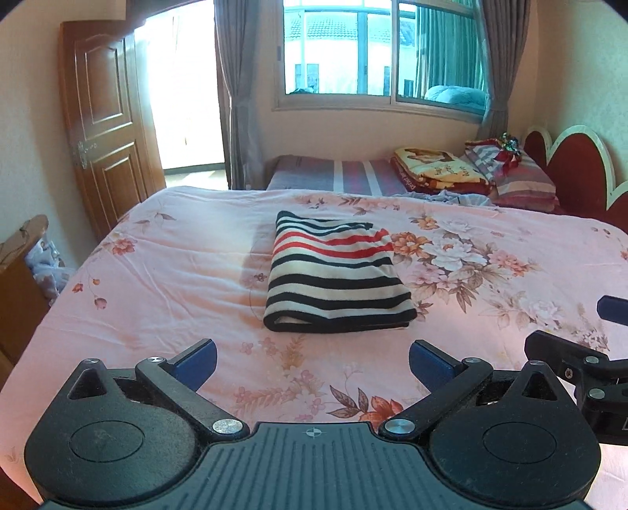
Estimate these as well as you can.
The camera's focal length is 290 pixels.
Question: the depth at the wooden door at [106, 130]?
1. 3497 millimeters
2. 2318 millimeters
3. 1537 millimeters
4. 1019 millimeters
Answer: 3

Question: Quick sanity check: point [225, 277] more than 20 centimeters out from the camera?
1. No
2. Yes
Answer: 2

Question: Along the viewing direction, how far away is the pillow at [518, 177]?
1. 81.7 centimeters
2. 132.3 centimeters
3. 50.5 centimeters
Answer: 2

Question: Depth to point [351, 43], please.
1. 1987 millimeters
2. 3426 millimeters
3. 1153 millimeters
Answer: 1

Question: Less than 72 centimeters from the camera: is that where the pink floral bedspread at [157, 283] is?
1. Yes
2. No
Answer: 1

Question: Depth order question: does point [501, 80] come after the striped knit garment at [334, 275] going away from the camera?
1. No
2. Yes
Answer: 2

